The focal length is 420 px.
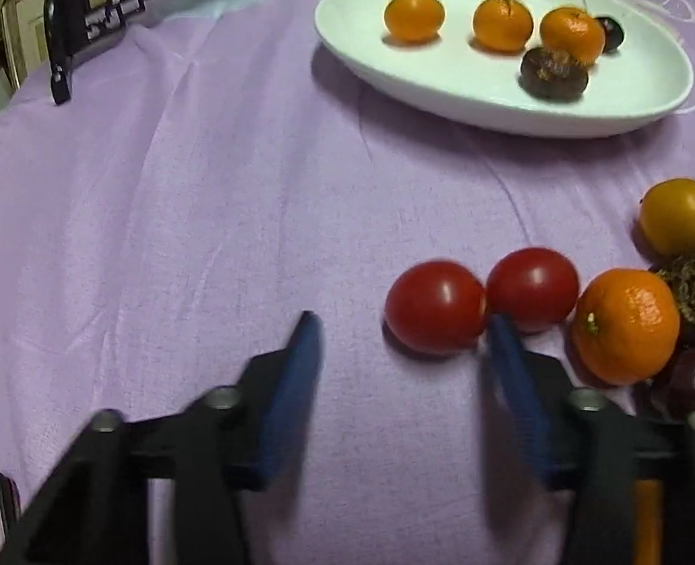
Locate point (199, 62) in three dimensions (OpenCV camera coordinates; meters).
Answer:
(-0.116, -0.157, 0.264)

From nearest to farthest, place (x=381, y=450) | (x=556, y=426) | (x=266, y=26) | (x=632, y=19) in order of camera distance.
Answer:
(x=556, y=426) → (x=381, y=450) → (x=632, y=19) → (x=266, y=26)

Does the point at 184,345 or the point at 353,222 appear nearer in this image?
the point at 184,345

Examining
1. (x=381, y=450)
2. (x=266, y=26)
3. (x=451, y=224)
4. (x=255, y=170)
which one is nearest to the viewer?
(x=381, y=450)

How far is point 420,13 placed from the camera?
0.21m

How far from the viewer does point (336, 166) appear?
187 mm

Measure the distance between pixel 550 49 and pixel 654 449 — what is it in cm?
21.1

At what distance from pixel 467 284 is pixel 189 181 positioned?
144mm

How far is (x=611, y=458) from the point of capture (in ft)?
0.19

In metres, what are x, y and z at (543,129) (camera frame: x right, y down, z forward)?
(0.085, -0.065, 0.157)

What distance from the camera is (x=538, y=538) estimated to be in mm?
97

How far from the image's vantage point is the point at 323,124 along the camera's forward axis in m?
0.20

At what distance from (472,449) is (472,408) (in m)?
0.01

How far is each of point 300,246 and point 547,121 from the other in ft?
0.38

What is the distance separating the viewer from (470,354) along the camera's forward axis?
0.434ft

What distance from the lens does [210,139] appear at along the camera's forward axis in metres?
0.21

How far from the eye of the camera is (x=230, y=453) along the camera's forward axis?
0.07m

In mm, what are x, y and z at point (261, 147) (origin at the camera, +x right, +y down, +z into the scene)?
(-45, -67, 200)

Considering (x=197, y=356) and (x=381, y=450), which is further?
(x=197, y=356)

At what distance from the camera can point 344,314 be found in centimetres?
14.6

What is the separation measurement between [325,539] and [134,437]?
63mm

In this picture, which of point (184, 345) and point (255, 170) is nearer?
point (184, 345)

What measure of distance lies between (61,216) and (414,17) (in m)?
0.24
